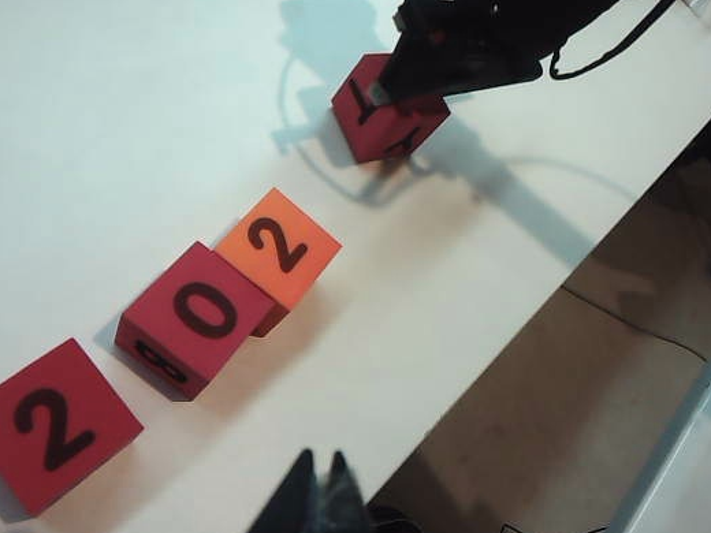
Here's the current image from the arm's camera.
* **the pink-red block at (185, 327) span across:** 64 millimetres
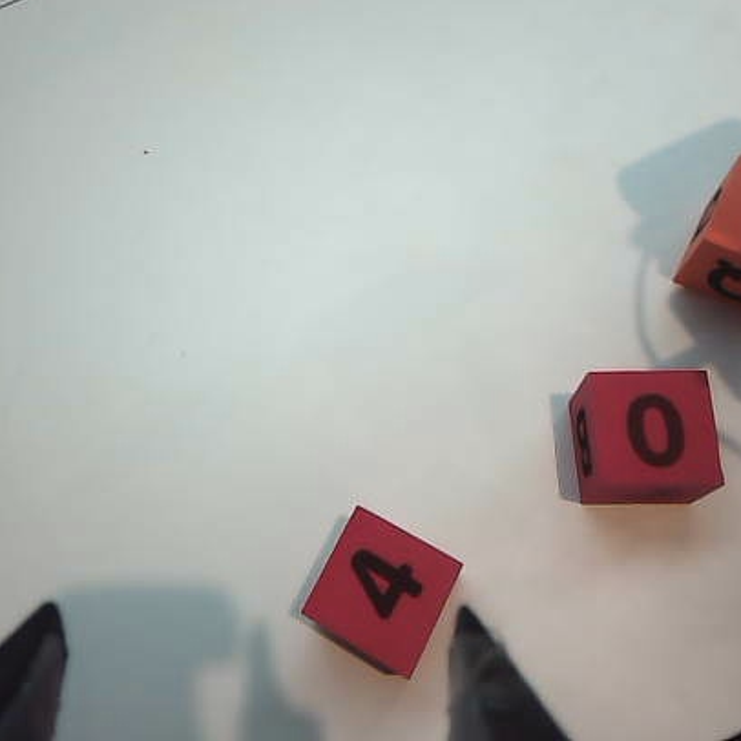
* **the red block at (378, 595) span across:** 50 millimetres
